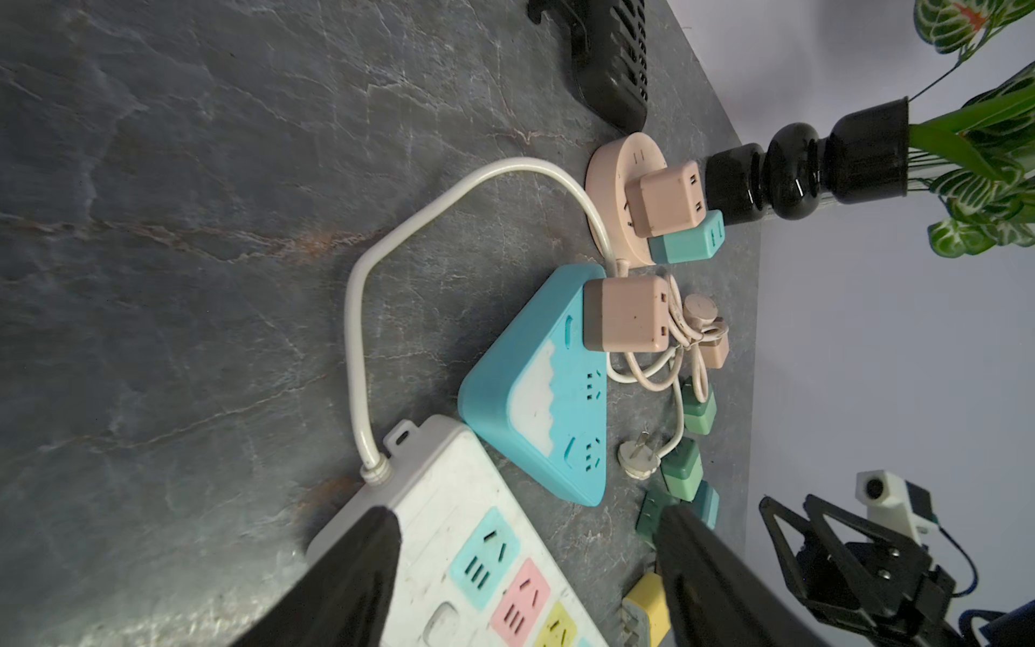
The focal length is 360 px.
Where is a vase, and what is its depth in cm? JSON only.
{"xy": [853, 165], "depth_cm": 37.1}
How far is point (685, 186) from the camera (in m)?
0.244
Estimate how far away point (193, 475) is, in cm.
12.6
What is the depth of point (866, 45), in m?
0.436
